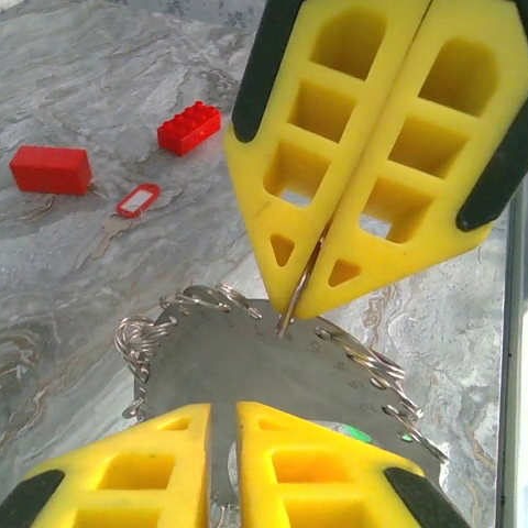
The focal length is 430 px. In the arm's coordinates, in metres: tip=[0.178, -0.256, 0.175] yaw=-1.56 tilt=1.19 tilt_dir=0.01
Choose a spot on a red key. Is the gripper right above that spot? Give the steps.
Red key: at (139, 200)
Going straight down, the gripper lands: below the picture
Gap right in the picture ≈ -0.070 m
Gap up in the picture ≈ 0.257 m
Picture right, in the arm's axes = (cos(yaw), sin(yaw)) = (cos(-1.56), sin(-1.56)) = (0.011, -1.000)
Picture up, in the arm's axes = (-sin(yaw), cos(yaw)) = (1.000, 0.011)
Move = gap right × picture right + gap up × picture up = -0.070 × (0.011, -1.000) + 0.257 × (1.000, 0.011) = (0.256, 0.073) m
Target = tip + move = (0.178, -0.256) + (0.256, 0.073) = (0.434, -0.183) m
Distance to move = √(0.256² + 0.073²) = 0.266 m
Lined up (within 0.02 m)? 0.266 ≥ 0.02, so no
